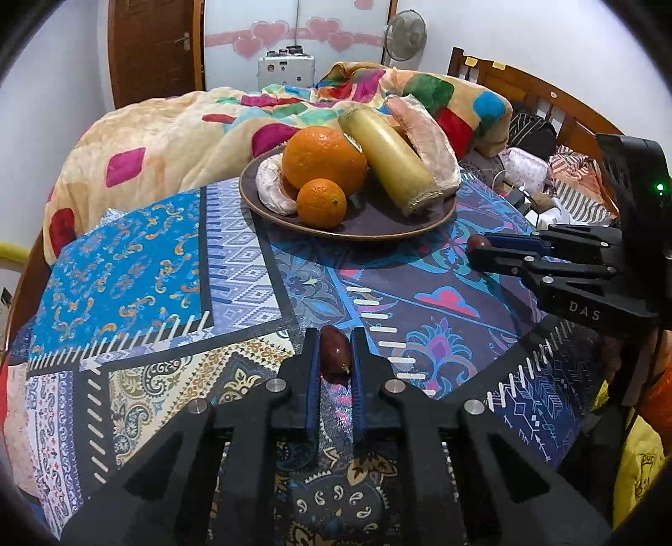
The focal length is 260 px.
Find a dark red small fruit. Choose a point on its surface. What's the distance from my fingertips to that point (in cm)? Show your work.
Where the fingertips would meet: at (336, 338), depth ≈ 13.1 cm
Dark red small fruit: at (335, 354), depth ≈ 11.6 cm
Forward = object depth - fingertip depth = 11.6 - 13.1 = -1.5 cm
Right of the fingertips ≈ -0.1 cm
Down from the fingertips ≈ 0.4 cm
Total distance = √(forward² + right² + down²) = √((-1.5)² + (-0.1)² + 0.4²) = 1.6 cm
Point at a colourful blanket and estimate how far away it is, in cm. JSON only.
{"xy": [168, 134], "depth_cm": 37.8}
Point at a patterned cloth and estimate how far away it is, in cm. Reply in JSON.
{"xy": [147, 260], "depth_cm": 16.0}
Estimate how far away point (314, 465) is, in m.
0.086
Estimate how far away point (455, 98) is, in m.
0.496
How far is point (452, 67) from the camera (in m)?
1.120
